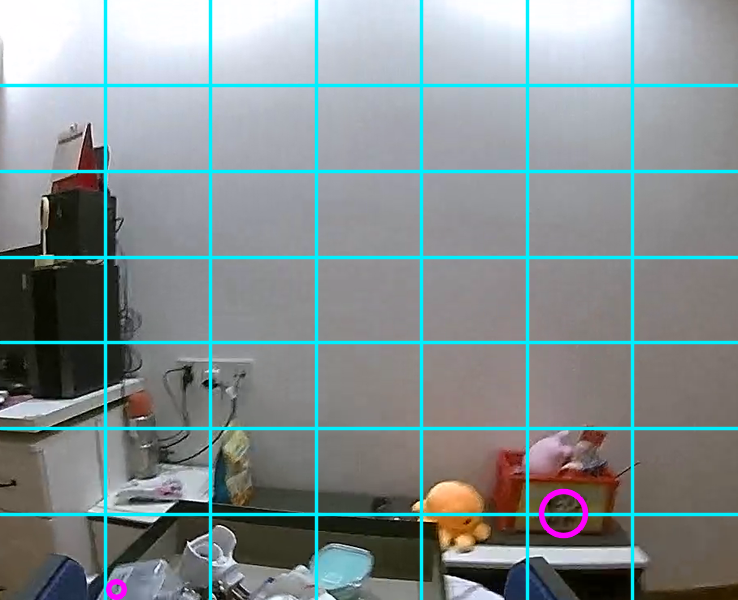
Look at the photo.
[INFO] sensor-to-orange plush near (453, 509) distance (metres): 1.09
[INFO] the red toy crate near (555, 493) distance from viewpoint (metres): 1.15
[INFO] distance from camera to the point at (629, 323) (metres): 1.35
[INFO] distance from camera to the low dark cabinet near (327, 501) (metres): 1.33
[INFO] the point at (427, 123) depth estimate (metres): 1.39
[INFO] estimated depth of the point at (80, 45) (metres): 1.48
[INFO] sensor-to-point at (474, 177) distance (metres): 1.38
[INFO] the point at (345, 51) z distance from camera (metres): 1.41
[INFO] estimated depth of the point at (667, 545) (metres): 1.33
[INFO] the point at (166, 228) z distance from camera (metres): 1.44
